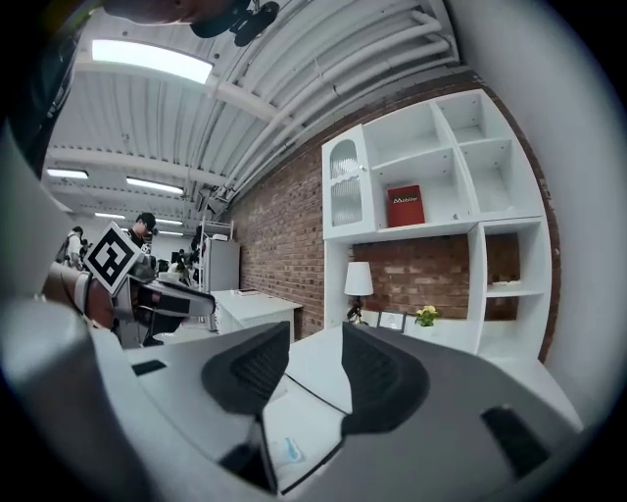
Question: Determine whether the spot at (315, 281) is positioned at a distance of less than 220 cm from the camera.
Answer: yes

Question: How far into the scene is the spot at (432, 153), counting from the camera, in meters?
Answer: The camera is 0.468 m from the spot at (432, 153).

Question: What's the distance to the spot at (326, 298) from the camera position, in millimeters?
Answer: Around 785 mm.

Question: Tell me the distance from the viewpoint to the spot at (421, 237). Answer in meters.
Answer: It's 0.738 m away.

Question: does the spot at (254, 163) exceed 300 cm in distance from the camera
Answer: no

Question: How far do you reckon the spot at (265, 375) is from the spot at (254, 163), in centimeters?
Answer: Estimated: 234.2 cm.

